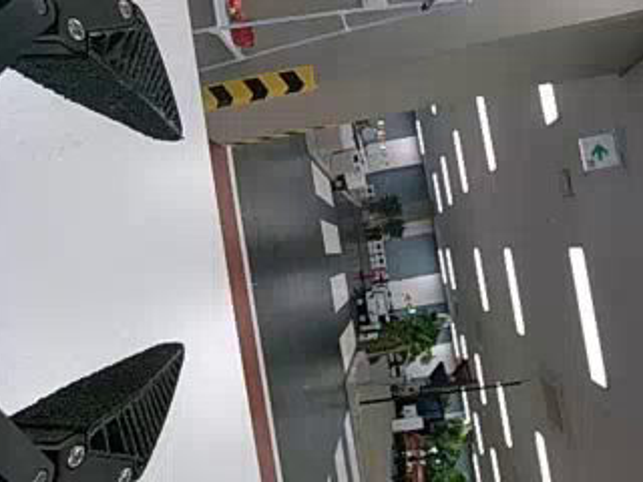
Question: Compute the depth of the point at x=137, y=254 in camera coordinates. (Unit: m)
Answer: about 0.47 m

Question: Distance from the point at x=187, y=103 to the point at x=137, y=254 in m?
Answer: about 0.27 m

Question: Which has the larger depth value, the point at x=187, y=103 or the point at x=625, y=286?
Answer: the point at x=625, y=286

